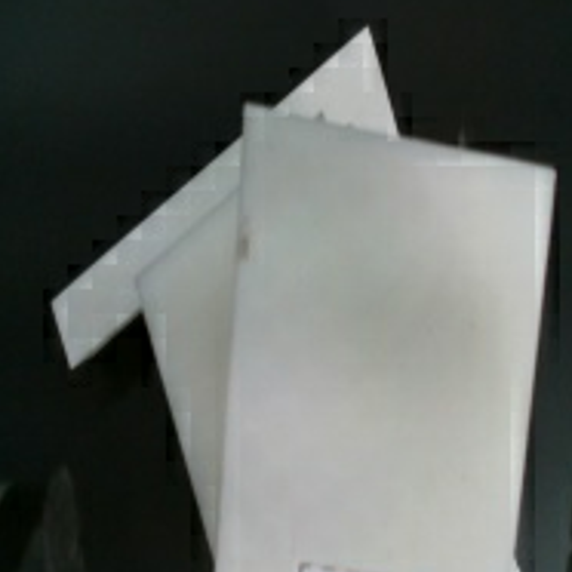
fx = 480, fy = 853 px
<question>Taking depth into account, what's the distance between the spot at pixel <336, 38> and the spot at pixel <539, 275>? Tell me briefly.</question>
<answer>roughly 19.5 cm</answer>
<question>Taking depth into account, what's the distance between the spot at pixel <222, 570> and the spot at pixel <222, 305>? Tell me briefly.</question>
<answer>roughly 4.6 cm</answer>
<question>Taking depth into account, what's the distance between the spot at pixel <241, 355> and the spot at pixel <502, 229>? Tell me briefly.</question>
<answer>roughly 4.9 cm</answer>
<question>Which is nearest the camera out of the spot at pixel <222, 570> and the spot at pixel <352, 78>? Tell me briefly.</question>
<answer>That's the spot at pixel <222, 570>.</answer>
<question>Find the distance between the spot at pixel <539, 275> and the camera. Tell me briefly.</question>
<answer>It's about 8.9 cm away.</answer>
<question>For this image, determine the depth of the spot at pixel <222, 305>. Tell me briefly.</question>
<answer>Approximately 13.1 cm.</answer>
